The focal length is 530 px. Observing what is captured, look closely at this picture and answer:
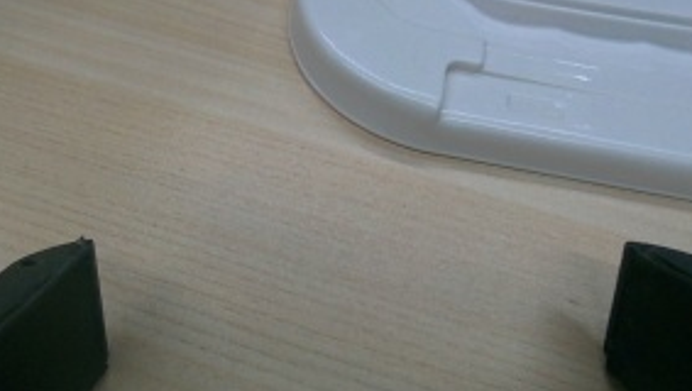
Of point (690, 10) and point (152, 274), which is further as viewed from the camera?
point (690, 10)

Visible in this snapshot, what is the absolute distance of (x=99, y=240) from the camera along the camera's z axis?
0.106m

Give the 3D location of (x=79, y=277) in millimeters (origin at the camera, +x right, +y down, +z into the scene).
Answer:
(-38, 12, 72)

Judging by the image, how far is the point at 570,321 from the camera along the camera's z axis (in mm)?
104

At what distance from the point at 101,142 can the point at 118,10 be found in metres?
0.042

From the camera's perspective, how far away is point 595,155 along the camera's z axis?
0.114 m

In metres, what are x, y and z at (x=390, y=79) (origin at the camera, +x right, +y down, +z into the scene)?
(0.009, -0.024, 0.115)

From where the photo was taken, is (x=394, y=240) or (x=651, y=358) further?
(x=394, y=240)

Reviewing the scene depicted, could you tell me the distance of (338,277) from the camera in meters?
0.105

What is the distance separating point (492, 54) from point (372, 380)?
0.244ft

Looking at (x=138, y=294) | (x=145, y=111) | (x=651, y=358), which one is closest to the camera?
(x=651, y=358)

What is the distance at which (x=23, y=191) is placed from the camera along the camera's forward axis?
0.362 ft

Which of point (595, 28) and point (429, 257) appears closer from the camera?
point (429, 257)

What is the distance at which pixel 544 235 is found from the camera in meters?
0.113

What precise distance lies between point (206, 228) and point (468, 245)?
0.054 meters

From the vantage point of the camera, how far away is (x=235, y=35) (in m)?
0.136

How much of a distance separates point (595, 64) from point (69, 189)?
0.121 meters

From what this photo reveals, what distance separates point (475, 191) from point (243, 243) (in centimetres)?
5.1

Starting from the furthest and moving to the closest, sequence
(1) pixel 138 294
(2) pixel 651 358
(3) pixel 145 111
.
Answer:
(3) pixel 145 111 → (1) pixel 138 294 → (2) pixel 651 358

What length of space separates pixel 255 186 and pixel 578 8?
0.086 m

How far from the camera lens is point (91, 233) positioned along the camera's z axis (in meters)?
0.107

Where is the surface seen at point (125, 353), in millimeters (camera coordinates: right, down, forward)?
(-41, 29, 95)

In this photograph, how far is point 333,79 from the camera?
121 mm
